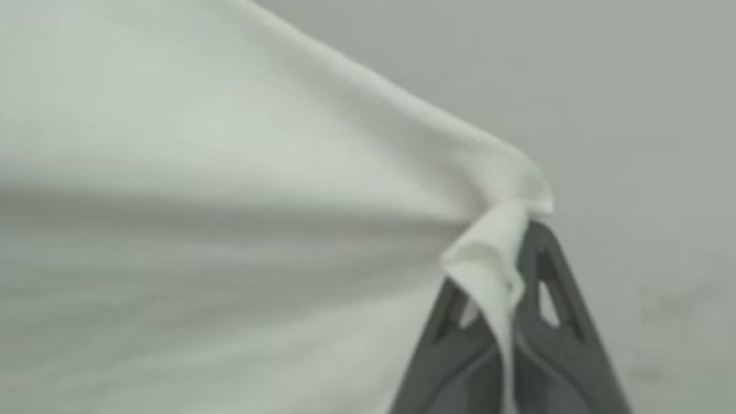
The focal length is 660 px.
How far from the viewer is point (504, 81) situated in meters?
0.492

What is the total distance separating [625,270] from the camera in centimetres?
55.4

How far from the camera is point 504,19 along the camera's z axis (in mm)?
469

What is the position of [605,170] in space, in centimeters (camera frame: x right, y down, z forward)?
(19.2, -3.1, 51.1)

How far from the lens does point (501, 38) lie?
18.77 inches

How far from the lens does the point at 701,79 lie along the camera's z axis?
0.459m

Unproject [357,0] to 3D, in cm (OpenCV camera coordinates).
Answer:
(-0.6, -15.0, 48.5)

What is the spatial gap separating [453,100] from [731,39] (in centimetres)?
21.3

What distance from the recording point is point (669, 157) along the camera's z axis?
0.495 m

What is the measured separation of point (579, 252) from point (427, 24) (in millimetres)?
234

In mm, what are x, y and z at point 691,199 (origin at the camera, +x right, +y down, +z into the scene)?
(268, -7, 508)

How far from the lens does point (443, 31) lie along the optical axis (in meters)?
0.483

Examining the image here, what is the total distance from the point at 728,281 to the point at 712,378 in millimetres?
119

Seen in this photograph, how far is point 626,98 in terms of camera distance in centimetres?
47.8

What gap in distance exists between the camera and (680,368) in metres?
0.597
